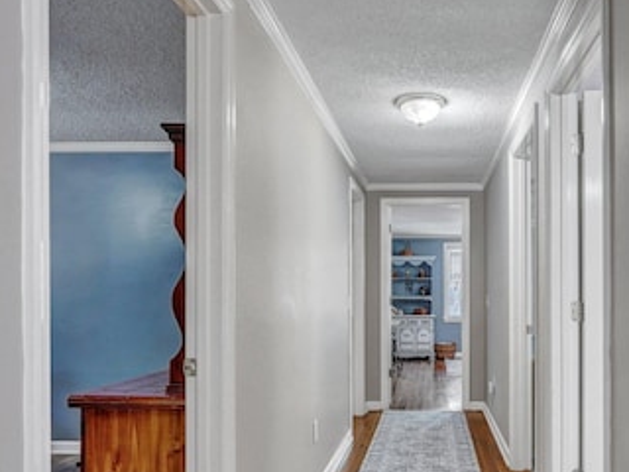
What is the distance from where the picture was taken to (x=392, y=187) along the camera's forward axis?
6240mm

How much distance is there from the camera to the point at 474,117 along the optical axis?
12.7ft

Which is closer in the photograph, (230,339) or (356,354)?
(230,339)

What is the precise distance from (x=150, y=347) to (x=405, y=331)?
19.9 ft

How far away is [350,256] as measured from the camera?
536 centimetres

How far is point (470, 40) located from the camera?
2.71 m

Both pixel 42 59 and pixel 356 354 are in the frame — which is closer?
pixel 42 59

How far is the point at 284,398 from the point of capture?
2.80 metres

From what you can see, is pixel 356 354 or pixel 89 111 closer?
pixel 89 111

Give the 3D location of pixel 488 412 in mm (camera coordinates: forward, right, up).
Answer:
(5402, 1558, -1577)

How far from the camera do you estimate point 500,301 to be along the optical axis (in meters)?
4.75

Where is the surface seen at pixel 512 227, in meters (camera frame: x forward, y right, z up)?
(4.15, 1.34, 0.06)

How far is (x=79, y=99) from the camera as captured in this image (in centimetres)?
411

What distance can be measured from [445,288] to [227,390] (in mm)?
9745

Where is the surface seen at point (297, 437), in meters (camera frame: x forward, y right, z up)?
(3.05, -0.07, -0.98)

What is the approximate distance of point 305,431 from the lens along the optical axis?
10.6 feet

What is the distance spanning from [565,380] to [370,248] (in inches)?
150

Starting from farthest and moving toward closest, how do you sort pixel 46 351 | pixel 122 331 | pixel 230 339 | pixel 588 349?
pixel 122 331 → pixel 588 349 → pixel 230 339 → pixel 46 351

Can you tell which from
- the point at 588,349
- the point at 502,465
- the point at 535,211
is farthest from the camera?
the point at 502,465

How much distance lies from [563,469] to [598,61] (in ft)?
5.52

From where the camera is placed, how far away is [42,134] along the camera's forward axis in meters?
1.19

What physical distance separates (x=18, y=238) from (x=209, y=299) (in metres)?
0.96

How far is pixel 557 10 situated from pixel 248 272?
1.51 m
